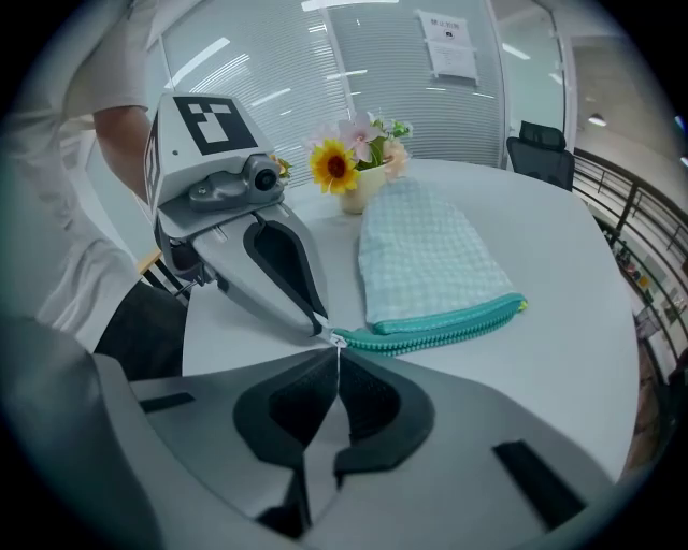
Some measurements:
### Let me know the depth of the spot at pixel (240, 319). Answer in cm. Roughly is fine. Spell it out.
Seventeen centimetres.

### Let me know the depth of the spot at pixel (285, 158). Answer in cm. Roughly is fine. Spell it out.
Eighty-nine centimetres.

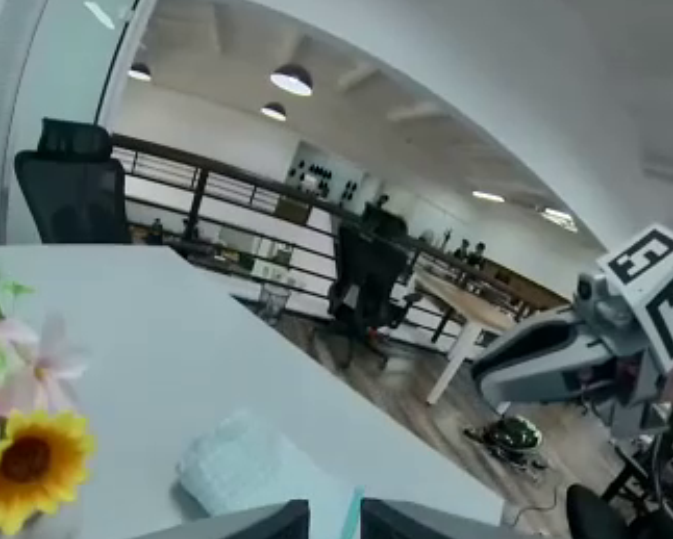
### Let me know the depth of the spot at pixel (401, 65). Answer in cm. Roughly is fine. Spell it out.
Two hundred thirty-six centimetres.

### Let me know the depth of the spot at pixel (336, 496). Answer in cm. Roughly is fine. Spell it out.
Twenty-eight centimetres.

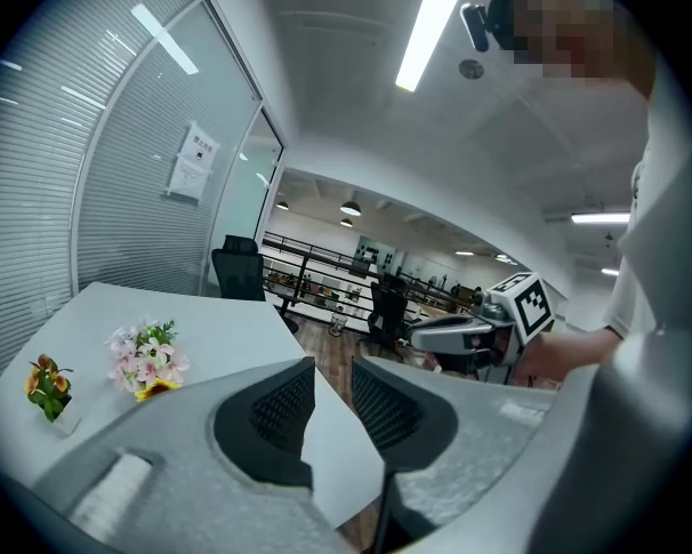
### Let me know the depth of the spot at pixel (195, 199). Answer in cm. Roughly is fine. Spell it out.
Ninety-six centimetres.

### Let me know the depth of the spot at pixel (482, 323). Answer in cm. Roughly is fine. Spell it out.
Eighteen centimetres.

